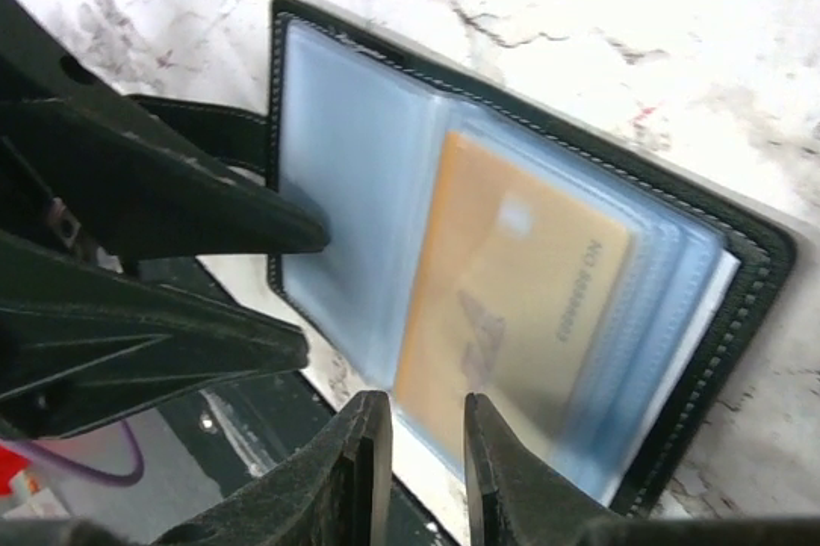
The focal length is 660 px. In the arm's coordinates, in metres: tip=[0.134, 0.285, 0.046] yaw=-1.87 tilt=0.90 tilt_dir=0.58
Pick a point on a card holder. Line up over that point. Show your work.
Card holder: pixel (527, 280)
Where the gripper would land: (495, 373)
Gap right in the image ≈ 0.009 m
Gap up in the image ≈ 0.027 m
Image right, in the arm's axes = (cos(yaw), sin(yaw)) = (cos(-1.87), sin(-1.87)) = (-0.295, -0.956)
Image up, in the arm's axes = (-sin(yaw), cos(yaw)) = (0.956, -0.295)
Move = gap right × image right + gap up × image up = 0.009 × (-0.295, -0.956) + 0.027 × (0.956, -0.295) = (0.023, -0.017) m
New position = tip + move = (0.134, 0.285) + (0.023, -0.017) = (0.157, 0.268) m
Length of the move = √(0.023² + (-0.017)²) = 0.029 m
Lined up to begin with (within 0.02 m)? 0.029 ≥ 0.02, so no
